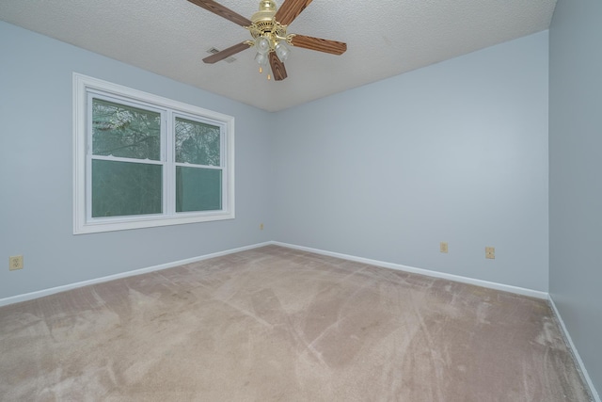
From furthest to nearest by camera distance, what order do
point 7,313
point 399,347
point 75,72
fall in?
point 75,72 → point 7,313 → point 399,347

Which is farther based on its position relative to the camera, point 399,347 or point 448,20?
point 448,20

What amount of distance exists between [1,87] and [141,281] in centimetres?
214

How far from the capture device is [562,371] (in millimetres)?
1300

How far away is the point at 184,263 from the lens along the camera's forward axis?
3.27 m

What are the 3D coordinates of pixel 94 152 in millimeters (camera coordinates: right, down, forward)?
(-2275, -529, 2594)

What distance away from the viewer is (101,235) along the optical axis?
2602 millimetres

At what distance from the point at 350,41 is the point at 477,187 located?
1.99 metres

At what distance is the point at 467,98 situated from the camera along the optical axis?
2535 mm

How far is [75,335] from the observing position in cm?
163

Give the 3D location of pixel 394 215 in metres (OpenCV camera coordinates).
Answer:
(1.21, 0.18, 3.05)

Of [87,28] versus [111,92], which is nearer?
[87,28]

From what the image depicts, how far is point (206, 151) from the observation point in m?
3.66

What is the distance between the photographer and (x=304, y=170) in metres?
4.04

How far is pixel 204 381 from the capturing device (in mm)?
1239

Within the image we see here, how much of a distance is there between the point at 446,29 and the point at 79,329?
12.7 ft

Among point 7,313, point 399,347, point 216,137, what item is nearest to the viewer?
point 399,347

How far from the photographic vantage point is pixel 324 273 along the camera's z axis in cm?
292

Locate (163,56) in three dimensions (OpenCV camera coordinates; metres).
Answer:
(-1.51, -1.59, 2.58)

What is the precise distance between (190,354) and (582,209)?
2.48 m

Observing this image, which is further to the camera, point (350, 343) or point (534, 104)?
point (534, 104)

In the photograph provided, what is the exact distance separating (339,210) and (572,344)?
2.53 m

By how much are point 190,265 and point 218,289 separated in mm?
1047
